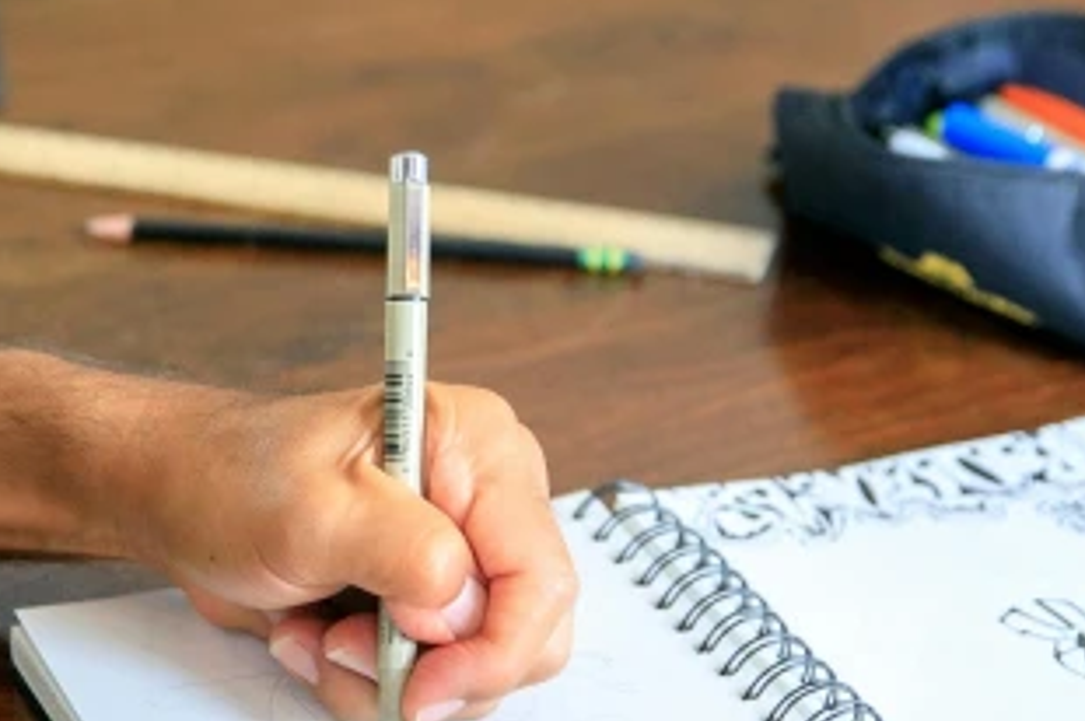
<question>As seen in the photo, which lies farther from the camera: the pencil or the silver pen at [400, 411]?</question>
<answer>the pencil</answer>
<question>What's the camera depth reading for the pencil case? Roughly is fine.</question>
<answer>about 103 centimetres</answer>
